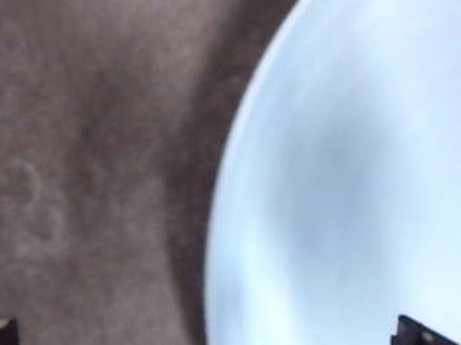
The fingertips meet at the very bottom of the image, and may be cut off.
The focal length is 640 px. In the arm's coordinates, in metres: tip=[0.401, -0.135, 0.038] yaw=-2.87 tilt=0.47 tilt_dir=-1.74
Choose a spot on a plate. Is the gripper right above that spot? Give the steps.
Plate: at (450, 153)
Spot straight below the gripper: (200, 336)
Error right in the image ≈ 0.073 m
Error up in the image ≈ 0.044 m
Image right, in the arm's axes = (cos(yaw), sin(yaw)) = (cos(-2.87), sin(-2.87)) = (-0.963, -0.268)
Image up, in the arm's axes = (-sin(yaw), cos(yaw)) = (0.268, -0.963)
Move = error right × image right + error up × image up = 0.073 × (-0.963, -0.268) + 0.044 × (0.268, -0.963) = (-0.059, -0.062) m
Goal = tip + move = (0.401, -0.135) + (-0.059, -0.062) = (0.342, -0.197) m
Length of the move = √((-0.059)² + (-0.062)²) = 0.086 m
Lined up (within 0.02 m)? 0.086 ≥ 0.02, so no
